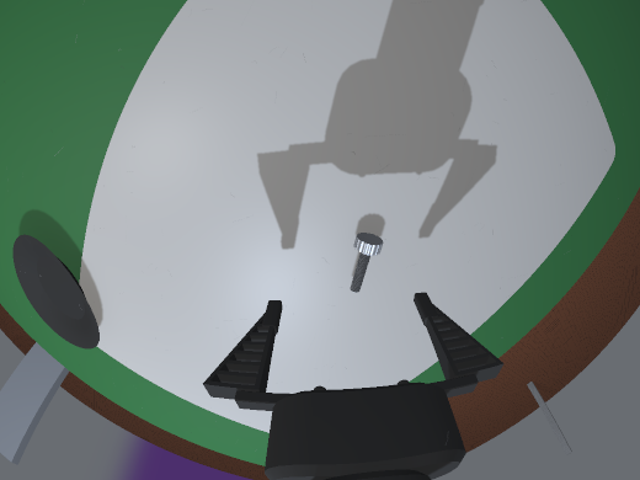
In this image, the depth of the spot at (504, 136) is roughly 6 inches.
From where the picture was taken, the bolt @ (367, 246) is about 7 inches away.
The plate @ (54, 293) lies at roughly 9 inches from the camera.
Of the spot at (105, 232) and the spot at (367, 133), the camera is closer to the spot at (367, 133).
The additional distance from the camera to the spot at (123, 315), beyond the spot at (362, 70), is 3 inches.
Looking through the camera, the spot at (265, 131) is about 6 inches away.
